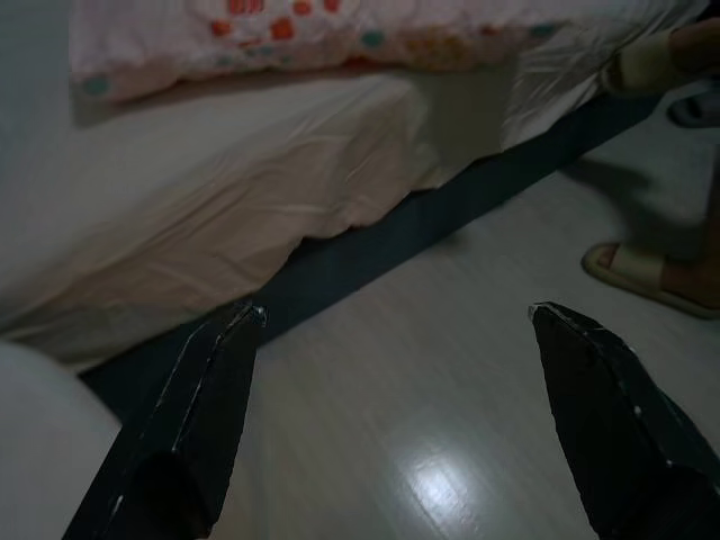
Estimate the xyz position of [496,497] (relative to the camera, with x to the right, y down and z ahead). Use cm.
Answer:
(22.3, 37.6, 75.8)

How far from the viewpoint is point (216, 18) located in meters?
0.581

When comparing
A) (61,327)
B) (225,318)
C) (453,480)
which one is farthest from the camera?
(453,480)

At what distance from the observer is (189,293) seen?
0.667 metres

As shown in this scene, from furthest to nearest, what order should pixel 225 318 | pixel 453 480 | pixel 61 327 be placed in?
pixel 453 480
pixel 61 327
pixel 225 318

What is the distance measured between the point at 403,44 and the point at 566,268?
644 mm

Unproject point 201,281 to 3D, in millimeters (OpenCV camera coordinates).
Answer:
(-230, 18, 667)

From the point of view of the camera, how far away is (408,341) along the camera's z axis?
92.2 cm

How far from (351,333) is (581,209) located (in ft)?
2.120

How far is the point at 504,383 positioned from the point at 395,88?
1.849ft

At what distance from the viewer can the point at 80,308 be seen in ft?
1.872

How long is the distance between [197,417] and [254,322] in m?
0.037

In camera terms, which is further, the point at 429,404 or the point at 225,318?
the point at 429,404

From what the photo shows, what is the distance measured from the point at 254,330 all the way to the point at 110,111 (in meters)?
0.671

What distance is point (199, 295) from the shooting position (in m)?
0.681

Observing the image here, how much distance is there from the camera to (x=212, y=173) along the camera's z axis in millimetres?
582

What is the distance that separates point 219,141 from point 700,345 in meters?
0.970

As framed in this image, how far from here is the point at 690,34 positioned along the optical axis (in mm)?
847

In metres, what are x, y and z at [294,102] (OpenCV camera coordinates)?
(-0.091, -0.226, 0.627)

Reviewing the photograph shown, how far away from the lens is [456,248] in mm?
1050

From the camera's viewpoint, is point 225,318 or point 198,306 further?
point 198,306

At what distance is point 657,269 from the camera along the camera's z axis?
94.8 cm
